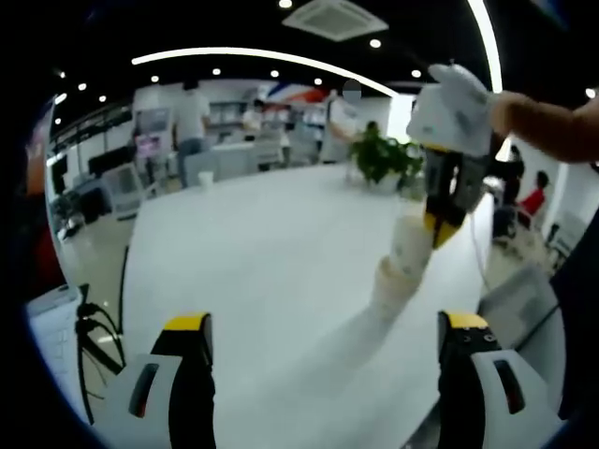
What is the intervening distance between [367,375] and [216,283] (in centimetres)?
32.0

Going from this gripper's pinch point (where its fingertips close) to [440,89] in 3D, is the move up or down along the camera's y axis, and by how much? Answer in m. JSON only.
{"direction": "up", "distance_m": 0.168}

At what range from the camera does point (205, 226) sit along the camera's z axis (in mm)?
550

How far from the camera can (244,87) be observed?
3.89 metres

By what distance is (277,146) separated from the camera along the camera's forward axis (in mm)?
2884

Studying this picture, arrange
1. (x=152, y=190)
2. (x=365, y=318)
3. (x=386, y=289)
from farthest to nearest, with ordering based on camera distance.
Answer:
(x=152, y=190) → (x=365, y=318) → (x=386, y=289)

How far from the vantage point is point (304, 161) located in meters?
2.06

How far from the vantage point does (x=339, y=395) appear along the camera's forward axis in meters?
0.19

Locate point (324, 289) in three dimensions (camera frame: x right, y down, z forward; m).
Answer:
(0.010, 0.114, 0.372)

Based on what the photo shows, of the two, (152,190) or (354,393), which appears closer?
(354,393)

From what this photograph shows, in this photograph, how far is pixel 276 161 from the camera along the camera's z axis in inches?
114.90

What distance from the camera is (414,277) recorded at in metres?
0.25

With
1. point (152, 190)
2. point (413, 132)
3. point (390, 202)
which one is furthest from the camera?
point (152, 190)

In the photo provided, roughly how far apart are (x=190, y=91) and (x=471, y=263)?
273.2 centimetres

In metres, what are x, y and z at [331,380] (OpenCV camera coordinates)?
(0.017, 0.204, 0.214)

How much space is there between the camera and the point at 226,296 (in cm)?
32.9

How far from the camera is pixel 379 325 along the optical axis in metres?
0.30

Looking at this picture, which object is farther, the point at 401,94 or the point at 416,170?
the point at 401,94

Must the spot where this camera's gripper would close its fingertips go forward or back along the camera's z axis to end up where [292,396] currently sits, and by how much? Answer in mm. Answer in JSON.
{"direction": "forward", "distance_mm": 64}

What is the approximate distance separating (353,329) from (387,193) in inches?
31.12

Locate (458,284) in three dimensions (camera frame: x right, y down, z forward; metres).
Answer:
(0.334, 0.132, 0.381)

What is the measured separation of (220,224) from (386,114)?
21.619 ft

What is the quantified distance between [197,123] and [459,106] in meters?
2.48

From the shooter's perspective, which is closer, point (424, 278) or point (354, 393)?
point (354, 393)

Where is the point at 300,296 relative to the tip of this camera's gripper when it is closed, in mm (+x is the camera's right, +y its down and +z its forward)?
(-31, 71, 228)

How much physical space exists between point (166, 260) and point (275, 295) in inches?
12.22

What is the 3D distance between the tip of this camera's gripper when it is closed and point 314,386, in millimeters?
176
